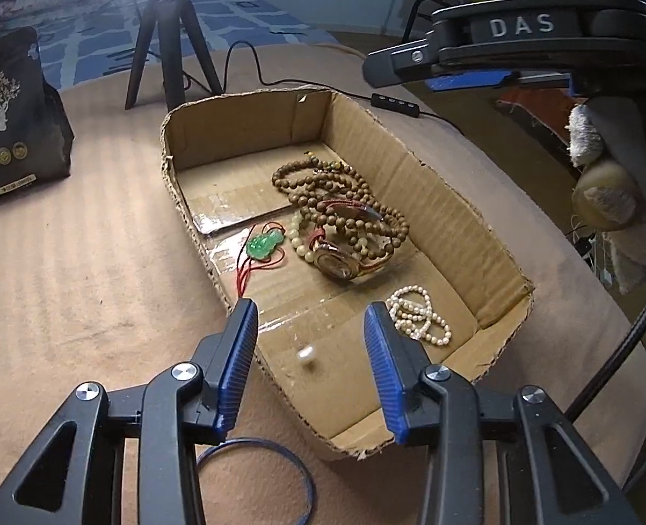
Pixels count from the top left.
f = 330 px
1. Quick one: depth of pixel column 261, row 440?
around 6.5 inches
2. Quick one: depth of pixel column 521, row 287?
around 7.6 inches
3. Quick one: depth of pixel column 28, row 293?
around 6.7 inches
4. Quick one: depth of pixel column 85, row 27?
around 19.5 inches
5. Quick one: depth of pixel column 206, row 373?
around 3.1 inches
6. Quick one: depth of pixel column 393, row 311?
around 8.6 inches
